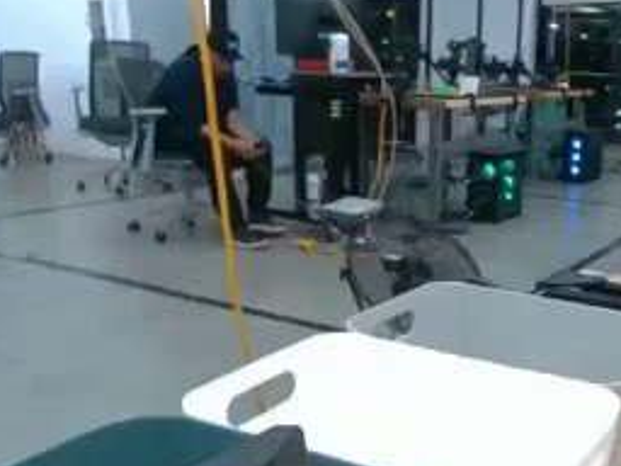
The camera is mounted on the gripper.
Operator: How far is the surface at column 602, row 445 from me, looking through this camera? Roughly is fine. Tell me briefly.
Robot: Estimated at 1 ft.
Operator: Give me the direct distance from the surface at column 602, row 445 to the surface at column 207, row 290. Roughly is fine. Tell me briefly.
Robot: Roughly 11 ft.
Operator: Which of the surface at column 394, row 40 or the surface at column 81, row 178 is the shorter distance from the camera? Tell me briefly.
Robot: Closer: the surface at column 394, row 40
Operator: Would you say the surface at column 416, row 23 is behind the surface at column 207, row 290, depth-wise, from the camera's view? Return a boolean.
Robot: true
